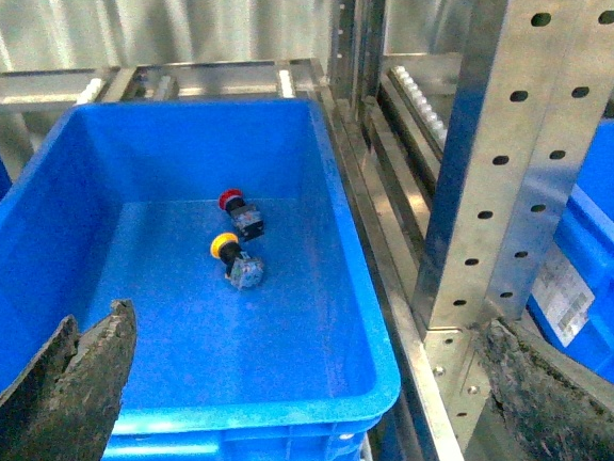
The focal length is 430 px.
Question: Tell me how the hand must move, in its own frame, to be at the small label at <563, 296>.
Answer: right: 0.259 m, down: 0.175 m, forward: 0.232 m

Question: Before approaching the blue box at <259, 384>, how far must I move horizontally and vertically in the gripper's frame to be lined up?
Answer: left: 0.023 m, down: 0.279 m

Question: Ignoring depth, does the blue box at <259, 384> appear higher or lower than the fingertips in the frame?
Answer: lower

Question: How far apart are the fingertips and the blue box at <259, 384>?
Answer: 0.356 m

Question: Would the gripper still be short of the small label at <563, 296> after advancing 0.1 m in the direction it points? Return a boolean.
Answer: true

